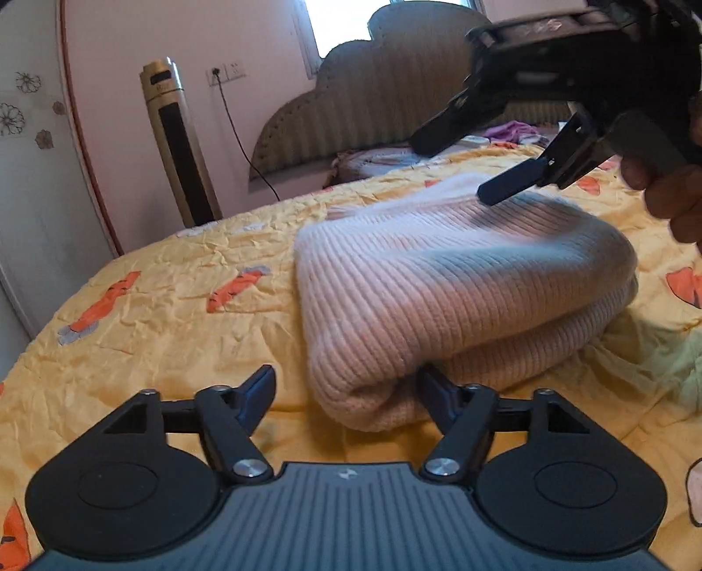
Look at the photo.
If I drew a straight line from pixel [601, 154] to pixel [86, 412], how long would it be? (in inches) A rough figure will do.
18 inches

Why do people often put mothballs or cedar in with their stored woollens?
They help keep away moths whose larvae eat holes in wool.

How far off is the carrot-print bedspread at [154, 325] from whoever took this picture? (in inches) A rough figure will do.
13 inches

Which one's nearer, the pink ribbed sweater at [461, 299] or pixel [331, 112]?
the pink ribbed sweater at [461, 299]

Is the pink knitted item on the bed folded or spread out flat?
Folded

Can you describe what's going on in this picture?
A pale pink knitted item lies folded on a bed with a yellow cover printed with orange shapes. Black gripper jaws are in the foreground, and part of a hand and another black device appear at the upper right. Behind the bed are a scalloped headboard, a window, and a tall gold and black column by a pinkish wall.

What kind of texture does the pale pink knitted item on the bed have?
Ribbed, with fine parallel ridges

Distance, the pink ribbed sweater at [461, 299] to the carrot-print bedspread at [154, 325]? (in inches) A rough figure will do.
13 inches

